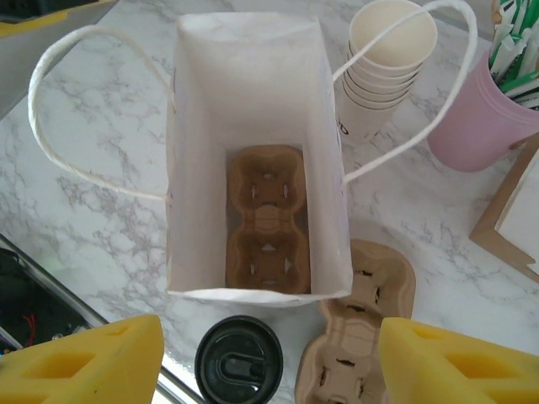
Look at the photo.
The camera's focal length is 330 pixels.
From the wrist cam's viewpoint, getting the tool on the bag at pixel x=253, y=101 means going up.
Measured in the wrist cam image, the black lid at pixel x=238, y=362's vertical distance from the end effector's aim line is 0.20m down.
Measured sideways from the fingers, the position of the bag at pixel x=253, y=101 is 0.02m left.
From the hand's current position, the black lid at pixel x=238, y=362 is to the left.
